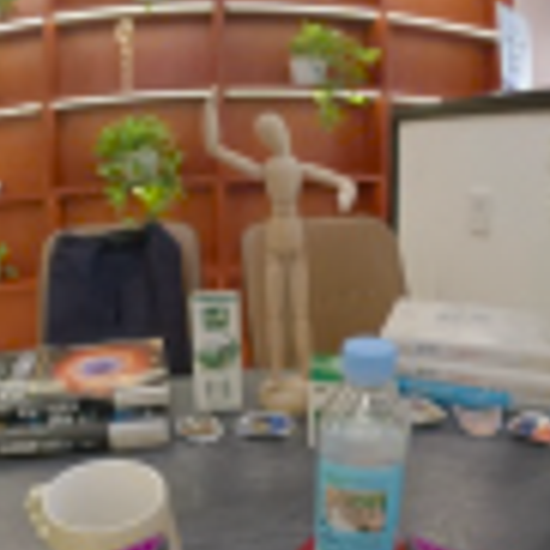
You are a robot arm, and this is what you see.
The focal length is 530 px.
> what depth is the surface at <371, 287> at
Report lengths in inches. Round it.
49in
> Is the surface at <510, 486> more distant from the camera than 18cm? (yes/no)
Yes
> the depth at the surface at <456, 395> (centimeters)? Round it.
56cm
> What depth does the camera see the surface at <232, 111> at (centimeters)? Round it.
251cm
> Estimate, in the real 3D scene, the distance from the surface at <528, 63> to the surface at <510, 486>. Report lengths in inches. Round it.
38in
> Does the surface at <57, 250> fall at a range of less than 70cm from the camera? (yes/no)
No
